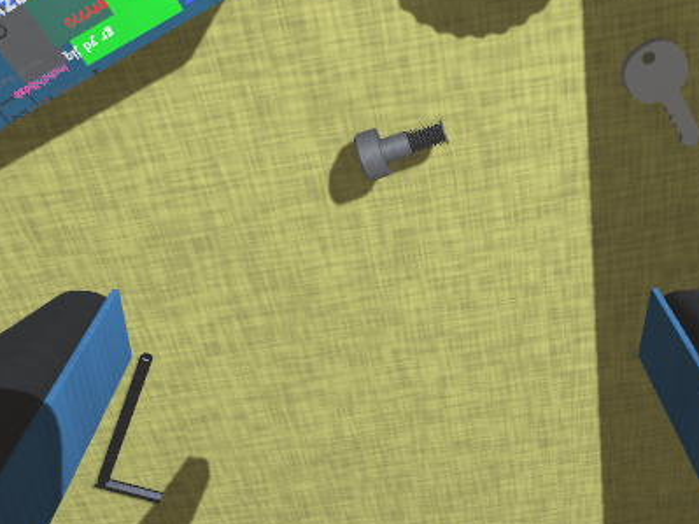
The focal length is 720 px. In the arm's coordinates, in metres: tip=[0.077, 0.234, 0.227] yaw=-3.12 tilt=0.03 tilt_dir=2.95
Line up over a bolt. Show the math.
Bolt: pixel (393, 148)
Where the gripper would land: (370, 46)
Error right in the image ≈ 0.006 m
Error up in the image ≈ -0.028 m
Image right, in the arm's axes = (cos(yaw), sin(yaw)) = (cos(-3.12), sin(-3.12)) = (-1.000, -0.022)
Image up, in the arm's axes = (-sin(yaw), cos(yaw)) = (0.022, -1.000)
Move = error right * image right + error up * image up = 0.006 * (-1.000, -0.022) + (-0.028) * (0.022, -1.000) = (-0.007, 0.028) m
New position = tip + move = (0.077, 0.234) + (-0.007, 0.028) = (0.070, 0.262) m
Distance to move = sqrt((-0.007)^2 + 0.028^2) = 0.029 m
Lined up to begin with (within 0.02 m)? 0.029 >= 0.02, so no
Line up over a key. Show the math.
Key: pixel (661, 83)
Where the gripper would land: (370, 46)
Error right in the image ≈ 0.089 m
Error up in the image ≈ -0.011 m
Image right, in the arm's axes = (cos(yaw), sin(yaw)) = (cos(-3.12), sin(-3.12)) = (-1.000, -0.022)
Image up, in the arm's axes = (-sin(yaw), cos(yaw)) = (0.022, -1.000)
Move = error right * image right + error up * image up = 0.089 * (-1.000, -0.022) + (-0.011) * (0.022, -1.000) = (-0.089, 0.009) m
New position = tip + move = (0.077, 0.234) + (-0.089, 0.009) = (-0.012, 0.243) m
Distance to move = sqrt((-0.089)^2 + 0.009^2) = 0.089 m
Lined up to begin with (within 0.02 m)? 0.089 >= 0.02, so no
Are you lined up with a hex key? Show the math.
Hex key: pixel (120, 435)
Where the gripper would land: (370, 46)
Error right in the image ≈ -0.096 m
Error up in the image ≈ -0.147 m
Image right, in the arm's axes = (cos(yaw), sin(yaw)) = (cos(-3.12), sin(-3.12)) = (-1.000, -0.022)
Image up, in the arm's axes = (-sin(yaw), cos(yaw)) = (0.022, -1.000)
Move = error right * image right + error up * image up = -0.096 * (-1.000, -0.022) + (-0.147) * (0.022, -1.000) = (0.093, 0.149) m
New position = tip + move = (0.077, 0.234) + (0.093, 0.149) = (0.170, 0.383) m
Distance to move = sqrt(0.093^2 + 0.149^2) = 0.176 m
Lined up (within 0.02 m)? 0.176 >= 0.02, so no
